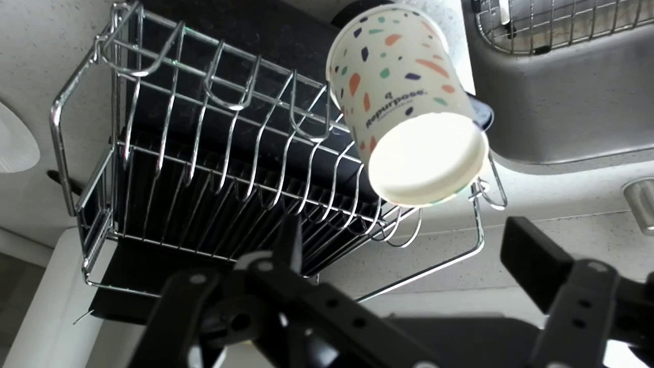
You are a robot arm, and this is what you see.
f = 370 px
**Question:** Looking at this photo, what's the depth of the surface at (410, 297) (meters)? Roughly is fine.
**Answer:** 0.63

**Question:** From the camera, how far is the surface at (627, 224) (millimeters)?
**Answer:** 536

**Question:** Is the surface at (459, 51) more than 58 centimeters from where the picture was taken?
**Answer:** No

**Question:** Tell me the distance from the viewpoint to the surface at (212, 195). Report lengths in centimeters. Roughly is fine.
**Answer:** 44

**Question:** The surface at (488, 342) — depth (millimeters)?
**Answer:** 87

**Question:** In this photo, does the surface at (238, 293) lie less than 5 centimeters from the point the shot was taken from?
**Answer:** No

